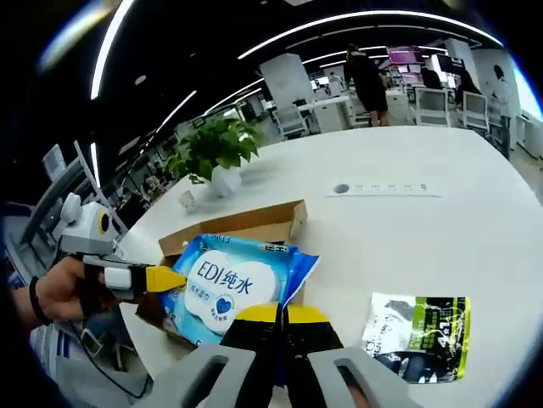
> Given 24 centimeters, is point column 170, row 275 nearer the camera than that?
Yep.
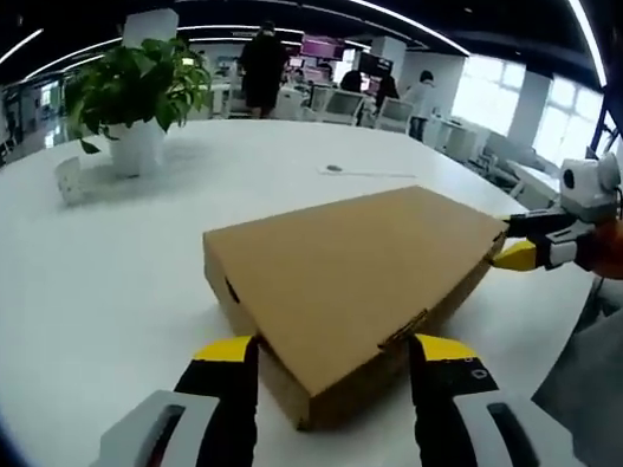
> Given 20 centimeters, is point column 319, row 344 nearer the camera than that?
Yep.
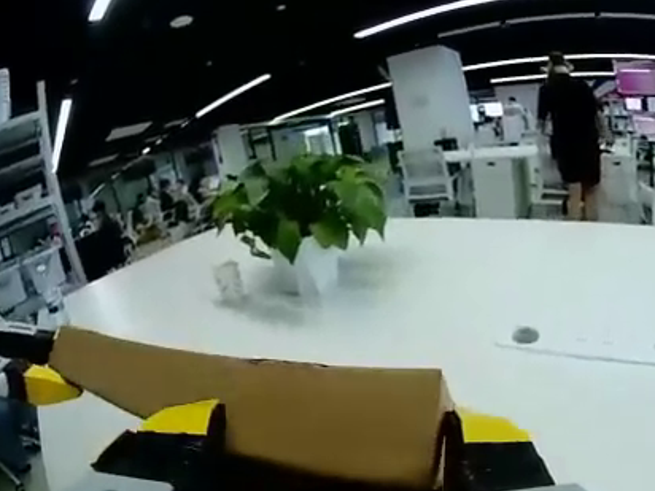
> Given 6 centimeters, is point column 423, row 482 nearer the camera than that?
Nope.
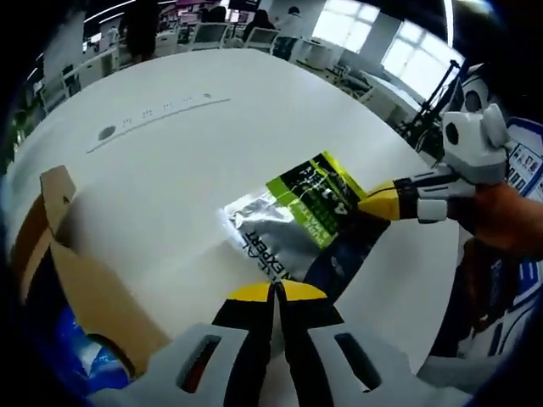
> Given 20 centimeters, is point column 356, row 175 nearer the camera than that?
Nope.
